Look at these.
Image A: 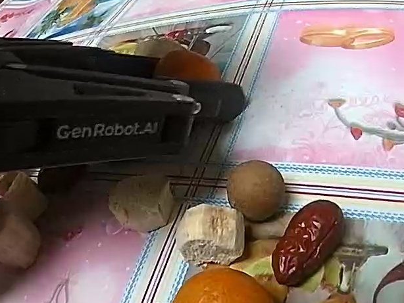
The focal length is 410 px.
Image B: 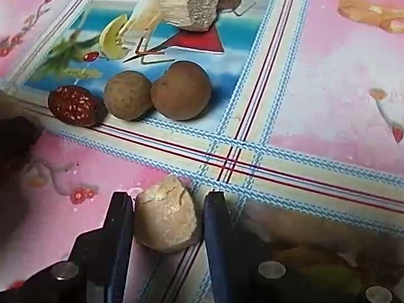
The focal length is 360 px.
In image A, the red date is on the right.
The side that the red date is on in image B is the left.
